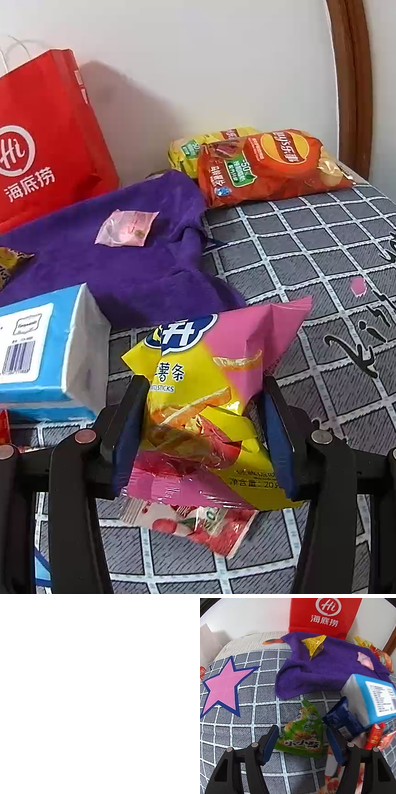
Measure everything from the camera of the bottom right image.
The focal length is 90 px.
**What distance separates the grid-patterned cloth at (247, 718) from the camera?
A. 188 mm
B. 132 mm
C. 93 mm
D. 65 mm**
B

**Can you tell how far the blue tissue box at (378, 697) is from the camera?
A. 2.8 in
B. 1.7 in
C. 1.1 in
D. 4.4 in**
D

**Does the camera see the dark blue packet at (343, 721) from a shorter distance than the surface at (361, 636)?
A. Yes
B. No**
A

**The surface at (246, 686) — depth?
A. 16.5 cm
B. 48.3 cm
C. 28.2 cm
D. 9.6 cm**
A

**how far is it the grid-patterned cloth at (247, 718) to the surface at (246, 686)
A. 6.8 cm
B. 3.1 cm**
A

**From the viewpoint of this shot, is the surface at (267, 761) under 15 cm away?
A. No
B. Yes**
B

